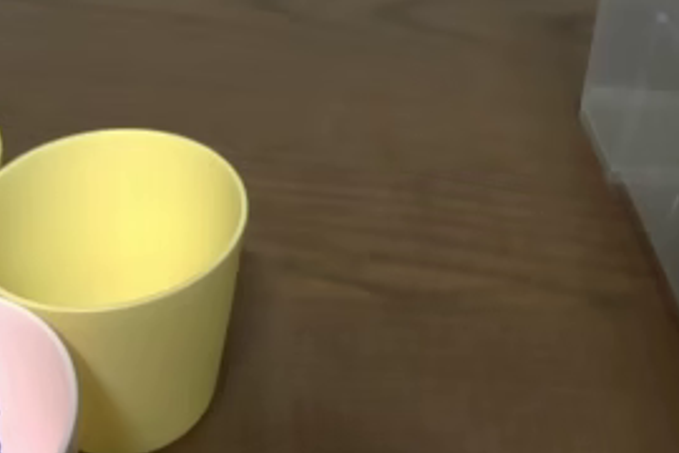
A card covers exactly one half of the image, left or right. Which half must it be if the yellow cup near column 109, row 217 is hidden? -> Left.
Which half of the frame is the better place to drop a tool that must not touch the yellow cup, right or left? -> Right.
